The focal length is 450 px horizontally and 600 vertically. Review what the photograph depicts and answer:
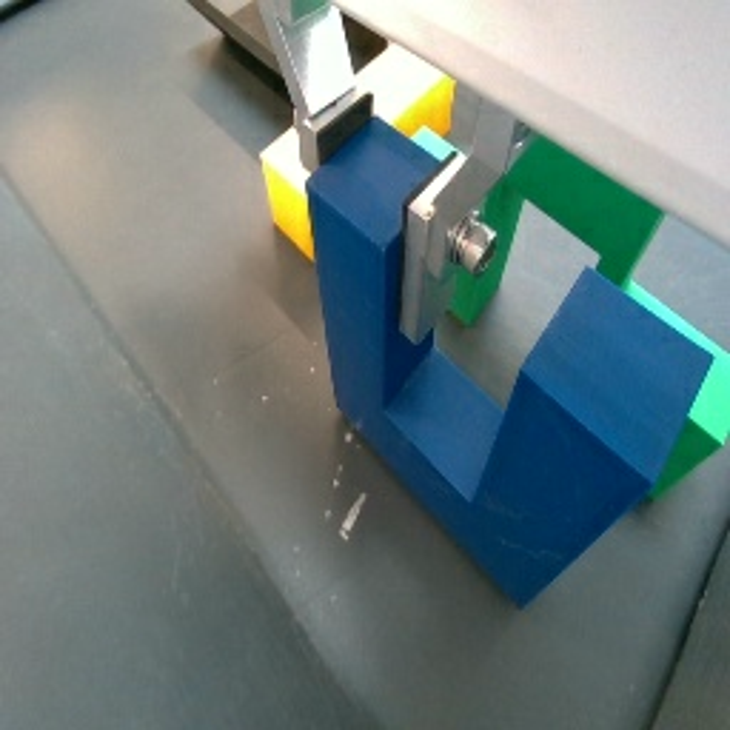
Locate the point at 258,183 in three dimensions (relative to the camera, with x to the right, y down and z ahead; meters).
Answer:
(-0.062, -0.085, 0.277)

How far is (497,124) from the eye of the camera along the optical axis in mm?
101

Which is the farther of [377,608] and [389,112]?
[389,112]

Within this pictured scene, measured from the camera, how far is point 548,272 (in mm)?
242

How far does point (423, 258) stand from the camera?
12.0cm

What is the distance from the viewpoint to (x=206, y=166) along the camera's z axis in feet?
0.934

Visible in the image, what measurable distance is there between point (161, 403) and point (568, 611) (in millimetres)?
194

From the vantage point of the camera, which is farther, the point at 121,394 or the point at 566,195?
the point at 121,394

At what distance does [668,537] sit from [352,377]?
0.142m

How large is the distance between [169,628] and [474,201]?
0.434ft

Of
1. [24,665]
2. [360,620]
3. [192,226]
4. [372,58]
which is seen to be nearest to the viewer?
[24,665]

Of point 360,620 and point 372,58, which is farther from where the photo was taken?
point 372,58

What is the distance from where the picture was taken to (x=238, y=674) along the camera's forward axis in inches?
5.57

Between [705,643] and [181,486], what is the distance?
201 mm

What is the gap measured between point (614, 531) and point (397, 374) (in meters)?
0.107

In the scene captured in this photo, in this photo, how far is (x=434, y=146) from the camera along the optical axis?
8.55 inches

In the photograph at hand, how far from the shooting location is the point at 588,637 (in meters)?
0.171

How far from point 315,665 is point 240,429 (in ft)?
0.283

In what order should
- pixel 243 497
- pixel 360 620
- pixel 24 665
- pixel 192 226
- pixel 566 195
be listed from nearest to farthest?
pixel 24 665
pixel 566 195
pixel 360 620
pixel 243 497
pixel 192 226

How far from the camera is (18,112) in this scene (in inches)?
12.35

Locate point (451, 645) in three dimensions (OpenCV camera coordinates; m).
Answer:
(0.037, 0.082, 0.171)

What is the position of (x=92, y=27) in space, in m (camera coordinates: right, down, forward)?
(-0.213, -0.204, 0.355)

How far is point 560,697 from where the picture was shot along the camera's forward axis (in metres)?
0.163
